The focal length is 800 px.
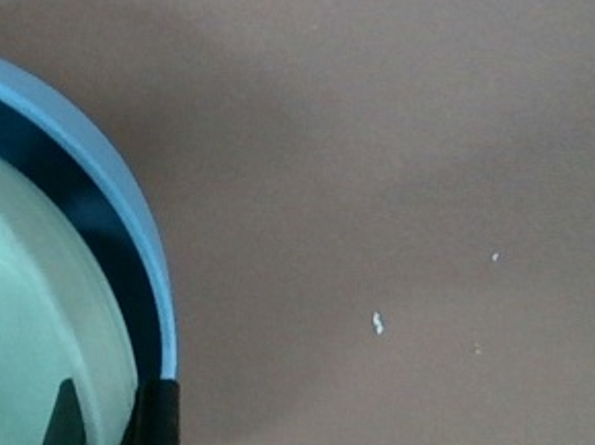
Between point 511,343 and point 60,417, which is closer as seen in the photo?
point 60,417

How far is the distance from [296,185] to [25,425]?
9.6 cm

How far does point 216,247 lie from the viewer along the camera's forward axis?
229mm

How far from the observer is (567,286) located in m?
0.239

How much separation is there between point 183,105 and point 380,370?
0.097m

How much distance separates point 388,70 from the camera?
216 mm

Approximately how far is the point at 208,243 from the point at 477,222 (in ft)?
0.246

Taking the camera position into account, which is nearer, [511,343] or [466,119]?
[466,119]

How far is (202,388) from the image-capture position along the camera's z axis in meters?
0.243

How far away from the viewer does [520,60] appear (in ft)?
0.713

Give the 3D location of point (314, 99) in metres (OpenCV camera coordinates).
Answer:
(0.004, -0.034, 0.217)

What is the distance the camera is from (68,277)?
141mm

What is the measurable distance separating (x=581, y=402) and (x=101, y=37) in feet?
0.568

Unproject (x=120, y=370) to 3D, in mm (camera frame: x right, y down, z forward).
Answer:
(-33, 27, 146)

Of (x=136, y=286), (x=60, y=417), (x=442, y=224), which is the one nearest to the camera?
(x=60, y=417)

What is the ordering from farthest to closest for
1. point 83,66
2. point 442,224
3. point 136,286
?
point 442,224, point 83,66, point 136,286

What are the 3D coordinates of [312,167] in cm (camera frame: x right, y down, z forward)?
(0.4, -1.6, 22.3)

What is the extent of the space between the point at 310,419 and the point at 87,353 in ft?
0.410

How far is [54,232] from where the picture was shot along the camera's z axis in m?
0.145

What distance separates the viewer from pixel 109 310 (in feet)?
0.501

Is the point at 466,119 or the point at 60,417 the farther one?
the point at 466,119

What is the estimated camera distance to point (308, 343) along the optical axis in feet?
0.788

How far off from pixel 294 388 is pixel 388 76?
96 millimetres
